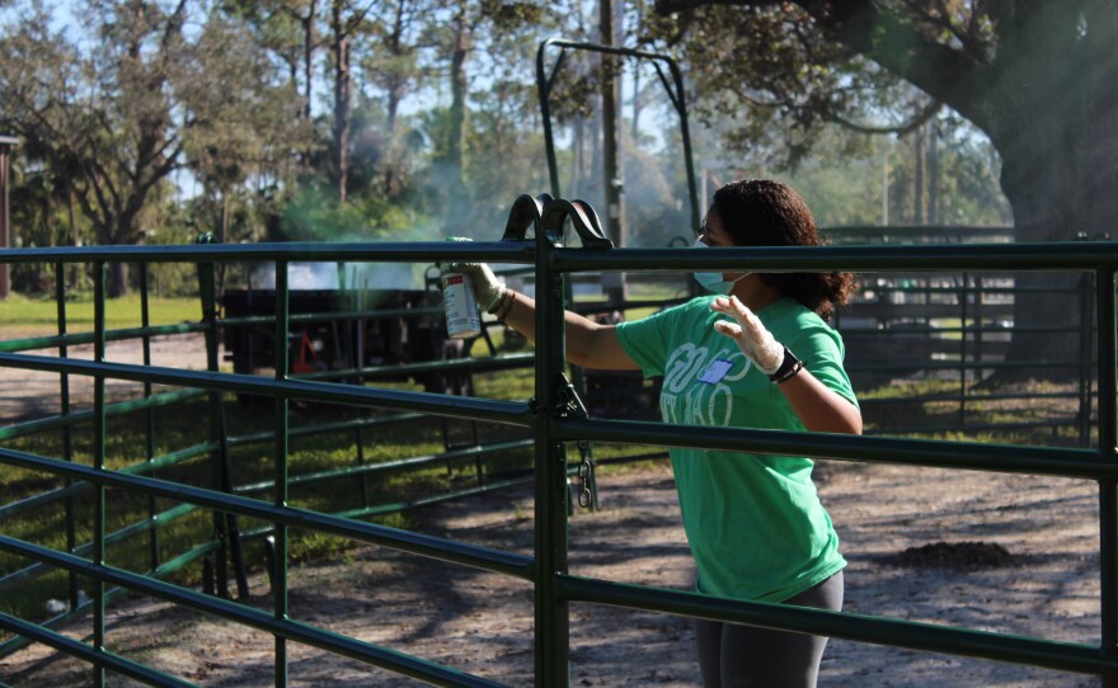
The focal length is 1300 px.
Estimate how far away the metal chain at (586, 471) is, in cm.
244.6
